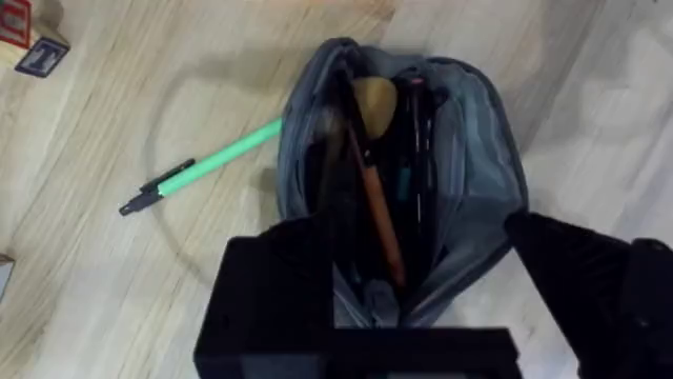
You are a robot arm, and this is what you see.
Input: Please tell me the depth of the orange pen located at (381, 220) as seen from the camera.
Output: about 0.250m
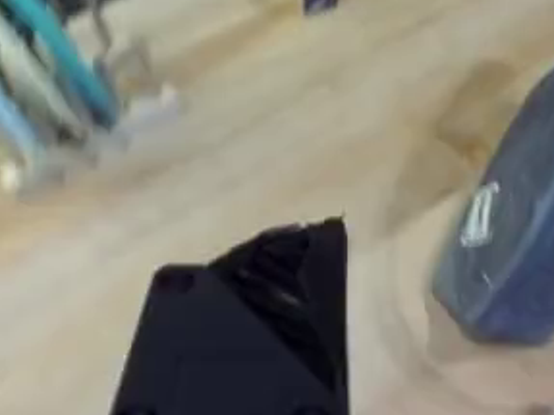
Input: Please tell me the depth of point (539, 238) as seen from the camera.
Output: about 0.340m
